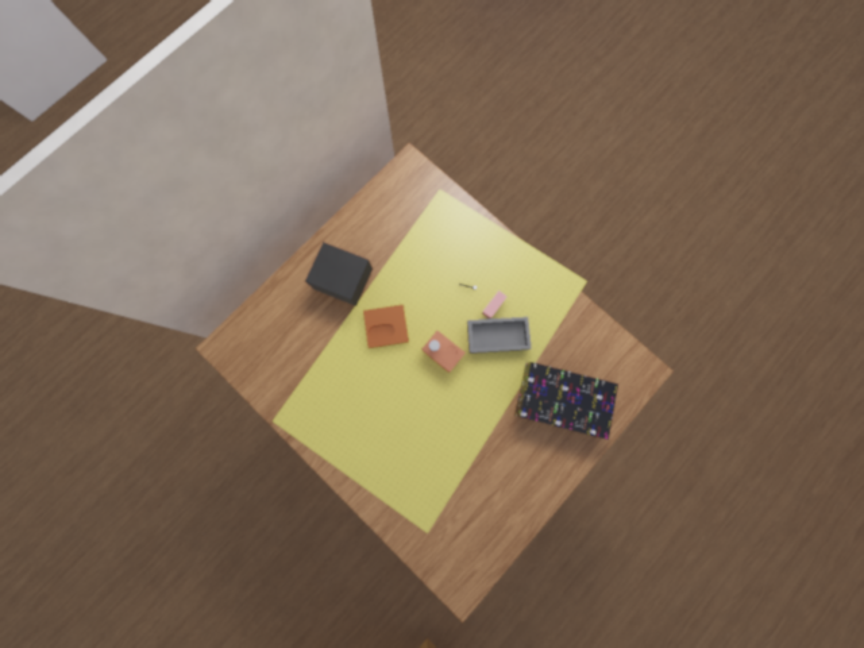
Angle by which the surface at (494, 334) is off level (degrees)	0 degrees
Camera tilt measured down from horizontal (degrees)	80 degrees
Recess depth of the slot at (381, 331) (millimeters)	10 mm
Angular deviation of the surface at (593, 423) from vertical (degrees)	90 degrees
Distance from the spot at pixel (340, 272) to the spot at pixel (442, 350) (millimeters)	285 mm
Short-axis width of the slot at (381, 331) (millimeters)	32 mm
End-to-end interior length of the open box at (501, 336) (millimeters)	123 mm
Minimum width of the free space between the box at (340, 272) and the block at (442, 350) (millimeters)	187 mm
